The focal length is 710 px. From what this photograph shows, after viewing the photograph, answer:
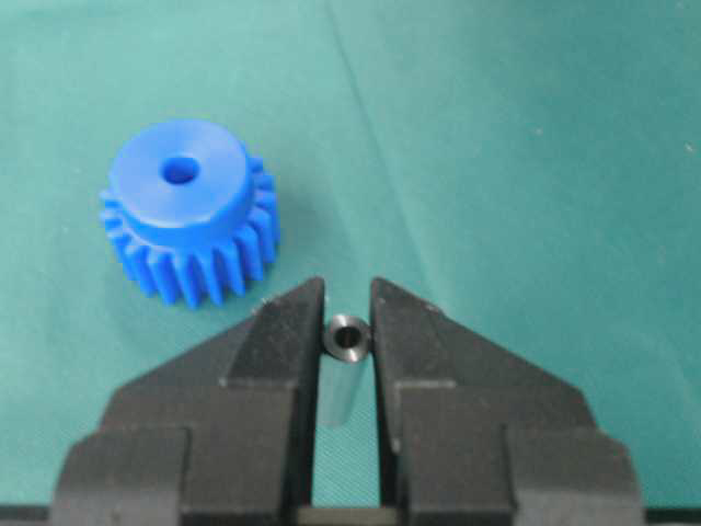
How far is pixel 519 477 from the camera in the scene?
0.260ft

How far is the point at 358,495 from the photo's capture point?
237 mm

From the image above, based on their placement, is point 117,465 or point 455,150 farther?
point 455,150

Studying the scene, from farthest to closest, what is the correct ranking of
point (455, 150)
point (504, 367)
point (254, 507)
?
point (455, 150) → point (504, 367) → point (254, 507)

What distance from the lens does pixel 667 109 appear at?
1.086 ft

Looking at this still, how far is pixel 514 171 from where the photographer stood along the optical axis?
0.310m

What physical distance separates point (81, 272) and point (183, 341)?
5.3 cm

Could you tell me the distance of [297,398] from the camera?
0.331 ft

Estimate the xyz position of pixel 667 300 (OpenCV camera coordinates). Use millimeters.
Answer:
(125, 11, 277)

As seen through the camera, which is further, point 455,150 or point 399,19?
point 399,19

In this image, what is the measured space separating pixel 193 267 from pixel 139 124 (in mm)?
99

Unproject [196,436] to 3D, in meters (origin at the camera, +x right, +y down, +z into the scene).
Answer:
(-0.017, 0.019, 0.082)

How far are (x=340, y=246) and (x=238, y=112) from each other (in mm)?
87

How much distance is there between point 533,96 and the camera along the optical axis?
334mm

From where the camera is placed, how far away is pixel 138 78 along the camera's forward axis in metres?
0.337

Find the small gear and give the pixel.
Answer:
(188, 212)

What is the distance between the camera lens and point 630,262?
0.286m

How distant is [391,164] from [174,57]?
122 mm

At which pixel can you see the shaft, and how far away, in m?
[348, 336], 0.152 m
